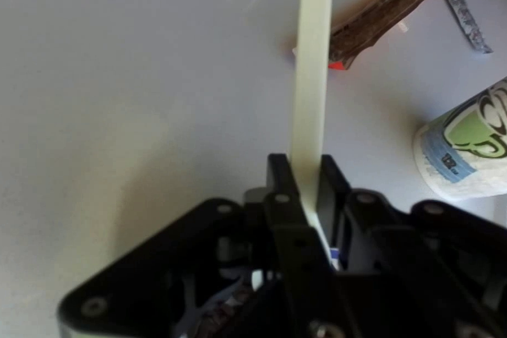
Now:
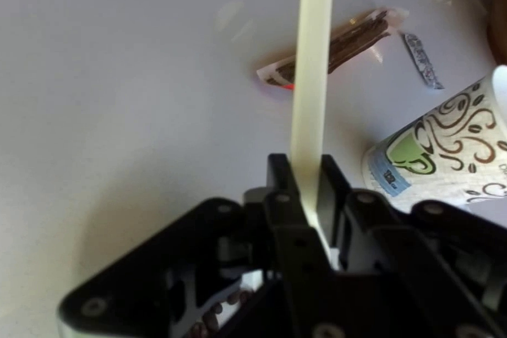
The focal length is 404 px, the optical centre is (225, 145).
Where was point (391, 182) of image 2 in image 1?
[451, 167]
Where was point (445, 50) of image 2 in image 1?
[489, 8]
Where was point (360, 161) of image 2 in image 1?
[411, 144]
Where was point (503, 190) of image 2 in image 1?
out of view
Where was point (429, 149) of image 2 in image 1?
[500, 129]
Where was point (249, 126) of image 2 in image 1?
[288, 115]
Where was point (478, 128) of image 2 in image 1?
out of view
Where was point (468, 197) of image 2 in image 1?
out of view
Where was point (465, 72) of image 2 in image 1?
out of view
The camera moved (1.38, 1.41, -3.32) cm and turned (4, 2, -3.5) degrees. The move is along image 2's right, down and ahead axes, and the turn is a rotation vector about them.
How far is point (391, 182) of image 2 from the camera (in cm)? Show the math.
Match in image 1: (451, 167)
Lens distortion: small
Corrected for the turn = (451, 167) rotated by (-4, -2, 3.5) degrees = (432, 208)
Shift in x = 432 - 391 = 41 px
Pixels from centre = 432 - 225 = 207 px
Depth = (focal length * move right - pixels from centre * move ahead) / shift = (404 * 1.38 - 207 * (-3.32)) / 41 = (557.52 - (-687.24)) / 41 = 1244.76 / 41 = 30.4 cm
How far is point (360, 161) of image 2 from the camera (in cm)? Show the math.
Match in image 1: (411, 144)
Lens distortion: small
Corrected for the turn = (411, 144) rotated by (-4, -2, 3.5) degrees = (394, 183)
Shift in x = 394 - 360 = 34 px
Pixels from centre = 394 - 225 = 169 px
Depth = (focal length * move right - pixels from centre * move ahead) / shift = (404 * 1.38 - 169 * (-3.32)) / 34 = (557.52 - (-561.08)) / 34 = 1118.6 / 34 = 32.9 cm
